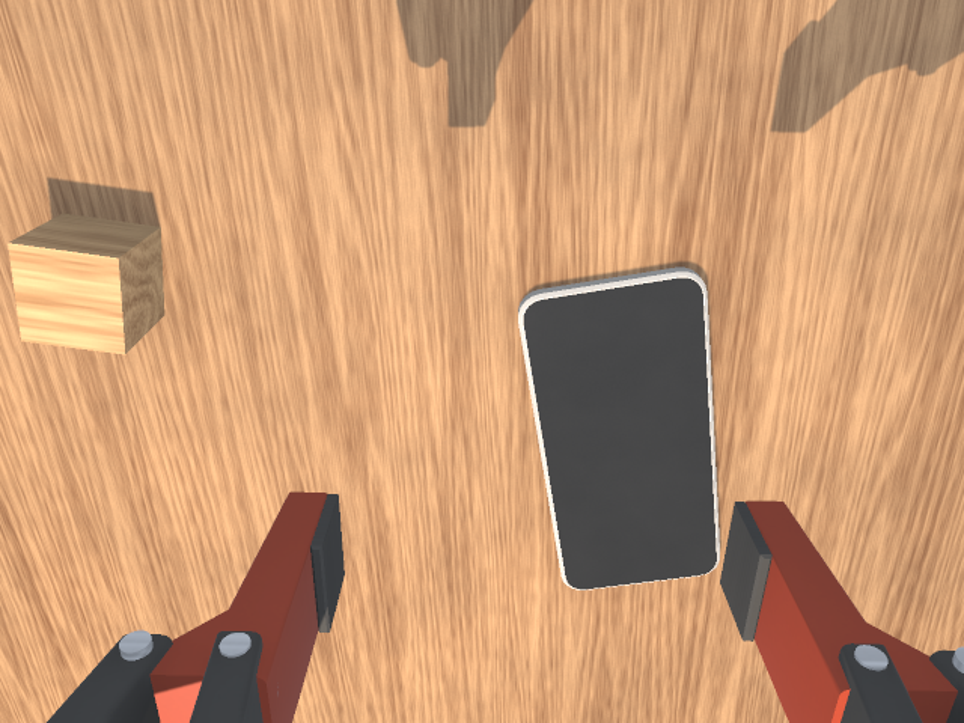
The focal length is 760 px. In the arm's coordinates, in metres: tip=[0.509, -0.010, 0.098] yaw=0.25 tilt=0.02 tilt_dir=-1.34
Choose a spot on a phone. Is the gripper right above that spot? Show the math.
Phone: pixel (625, 425)
Spot straight below the gripper: (514, 270)
Error right in the image ≈ 0.050 m
Error up in the image ≈ -0.066 m
Image right, in the arm's axes = (cos(yaw), sin(yaw)) = (cos(0.25), sin(0.25)) = (0.969, 0.247)
Image up, in the arm's axes = (-sin(yaw), cos(yaw)) = (-0.247, 0.969)
Move = error right × image right + error up × image up = 0.050 × (0.969, 0.247) + (-0.066) × (-0.247, 0.969) = (0.065, -0.052) m
Goal = tip + move = (0.509, -0.010) + (0.065, -0.052) = (0.574, -0.062) m
Distance to move = √(0.065² + (-0.052)²) = 0.083 m
Lined up (within 0.02 m)? 0.083 ≥ 0.02, so no
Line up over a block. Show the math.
Block: pixel (88, 282)
Spot straight below the gripper: (514, 270)
Error right in the image ≈ -0.153 m
Error up in the image ≈ 0.007 m
Image right, in the arm's axes = (cos(yaw), sin(yaw)) = (cos(0.25), sin(0.25)) = (0.969, 0.247)
Image up, in the arm's axes = (-sin(yaw), cos(yaw)) = (-0.247, 0.969)
Move = error right × image right + error up × image up = -0.153 × (0.969, 0.247) + 0.007 × (-0.247, 0.969) = (-0.150, -0.031) m
Goal = tip + move = (0.509, -0.010) + (-0.150, -0.031) = (0.359, -0.041) m
Distance to move = √((-0.150)² + (-0.031)²) = 0.153 m
Lined up before moving (within 0.02 m)? 0.153 ≥ 0.02, so no
